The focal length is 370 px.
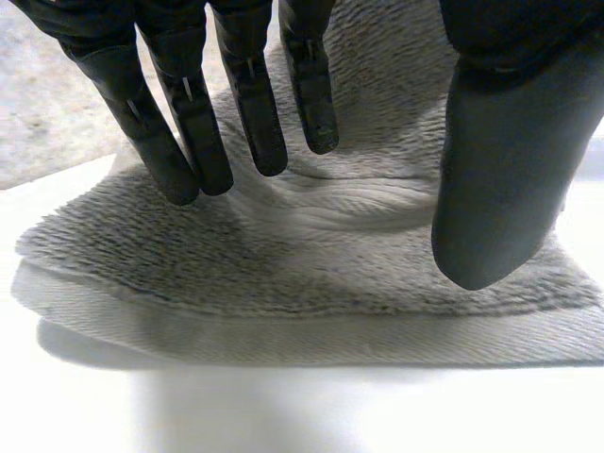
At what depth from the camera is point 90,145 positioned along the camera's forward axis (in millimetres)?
631

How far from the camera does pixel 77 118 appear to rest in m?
0.611

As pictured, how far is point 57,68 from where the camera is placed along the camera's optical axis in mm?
580

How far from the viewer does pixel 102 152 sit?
645 mm

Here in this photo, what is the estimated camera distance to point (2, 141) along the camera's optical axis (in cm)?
54.2

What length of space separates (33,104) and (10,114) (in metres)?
0.035

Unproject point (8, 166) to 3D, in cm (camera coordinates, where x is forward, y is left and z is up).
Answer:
(55.2, 44.2, 9.5)

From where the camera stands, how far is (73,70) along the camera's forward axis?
1.958 ft

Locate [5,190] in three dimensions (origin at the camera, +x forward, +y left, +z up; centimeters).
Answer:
(54.3, 44.0, 5.9)

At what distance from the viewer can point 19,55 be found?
543 millimetres

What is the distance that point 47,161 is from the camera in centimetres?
58.7

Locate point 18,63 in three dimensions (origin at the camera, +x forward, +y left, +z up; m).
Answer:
(0.543, 0.420, 0.246)

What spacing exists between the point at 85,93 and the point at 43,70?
0.205 feet

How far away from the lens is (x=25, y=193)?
19.94 inches
